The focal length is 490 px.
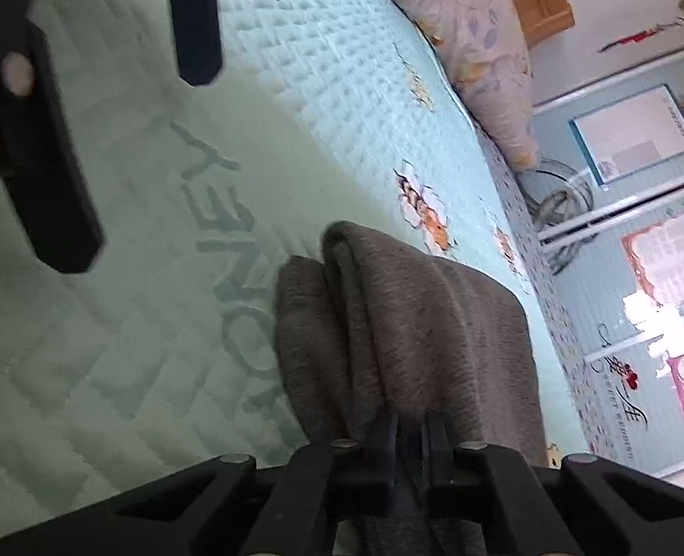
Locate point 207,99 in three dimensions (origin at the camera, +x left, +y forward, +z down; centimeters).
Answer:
(6.5, 22.2, -8.4)

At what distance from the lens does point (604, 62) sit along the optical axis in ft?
7.175

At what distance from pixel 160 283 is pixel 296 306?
0.064 meters

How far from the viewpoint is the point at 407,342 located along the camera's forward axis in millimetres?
173

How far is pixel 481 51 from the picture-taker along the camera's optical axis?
43.12 inches

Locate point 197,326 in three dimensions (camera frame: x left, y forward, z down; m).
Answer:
(0.050, 0.166, 0.016)

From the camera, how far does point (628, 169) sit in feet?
7.347

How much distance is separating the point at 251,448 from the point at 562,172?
2629mm

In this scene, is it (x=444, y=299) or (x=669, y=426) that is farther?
(x=669, y=426)

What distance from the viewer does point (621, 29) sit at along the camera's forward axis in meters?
1.943

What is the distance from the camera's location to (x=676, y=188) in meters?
2.097

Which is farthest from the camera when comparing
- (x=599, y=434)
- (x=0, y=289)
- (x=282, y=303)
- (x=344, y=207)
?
(x=599, y=434)

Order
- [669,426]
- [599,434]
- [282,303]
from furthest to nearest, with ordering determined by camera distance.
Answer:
[669,426]
[599,434]
[282,303]

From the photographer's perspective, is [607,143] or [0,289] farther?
[607,143]

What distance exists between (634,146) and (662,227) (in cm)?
46.1

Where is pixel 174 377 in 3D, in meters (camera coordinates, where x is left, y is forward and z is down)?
(0.053, 0.149, 0.030)

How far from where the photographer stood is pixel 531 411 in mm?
249

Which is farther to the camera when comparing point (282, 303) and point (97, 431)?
point (282, 303)

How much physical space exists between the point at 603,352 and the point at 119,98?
8.161ft

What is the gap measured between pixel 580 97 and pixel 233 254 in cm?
276.2

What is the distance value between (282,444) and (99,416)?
0.078m

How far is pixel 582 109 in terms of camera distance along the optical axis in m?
2.394

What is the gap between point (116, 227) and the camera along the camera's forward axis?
150 mm
